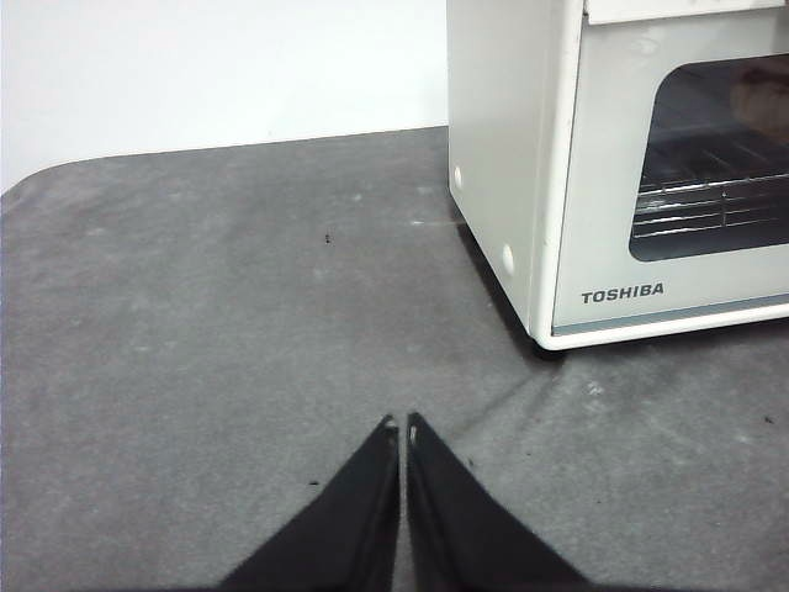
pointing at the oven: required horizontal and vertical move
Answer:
8.6 centimeters right / 5.7 centimeters up
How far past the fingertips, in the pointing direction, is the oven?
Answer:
11.8 centimeters
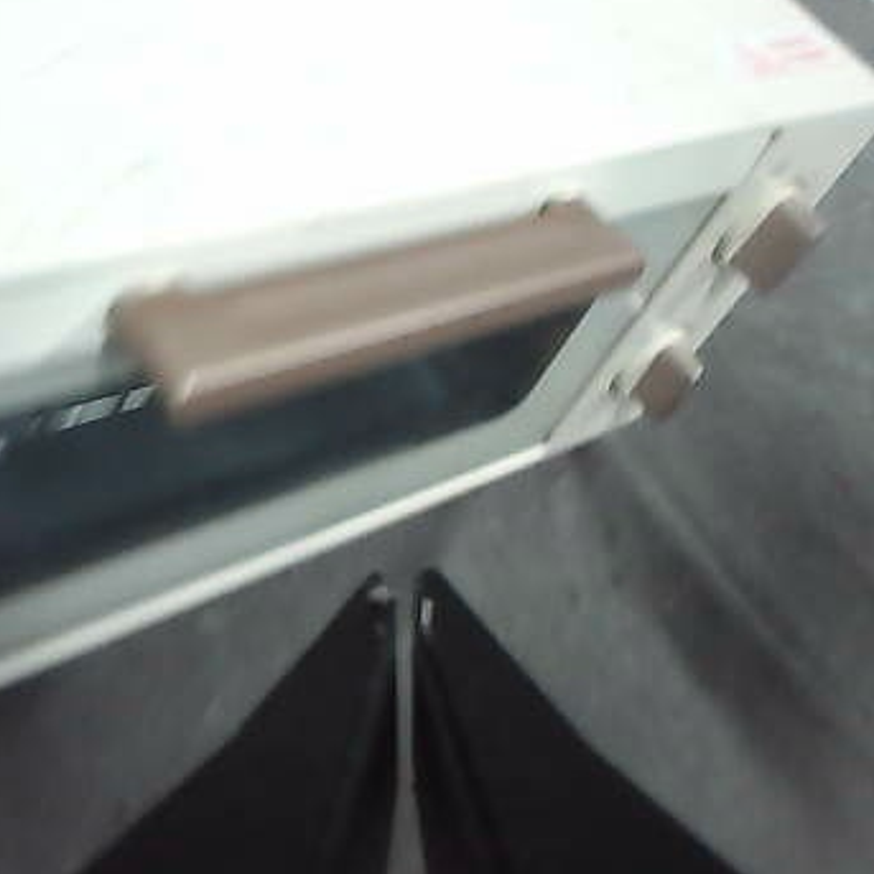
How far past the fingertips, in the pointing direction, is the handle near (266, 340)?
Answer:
10.2 centimeters
